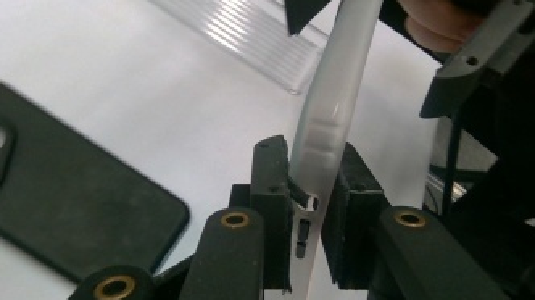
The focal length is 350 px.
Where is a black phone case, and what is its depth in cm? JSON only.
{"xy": [66, 200], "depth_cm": 20.9}
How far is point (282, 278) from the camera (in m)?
0.084
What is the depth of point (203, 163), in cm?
27.1
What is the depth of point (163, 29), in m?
0.324
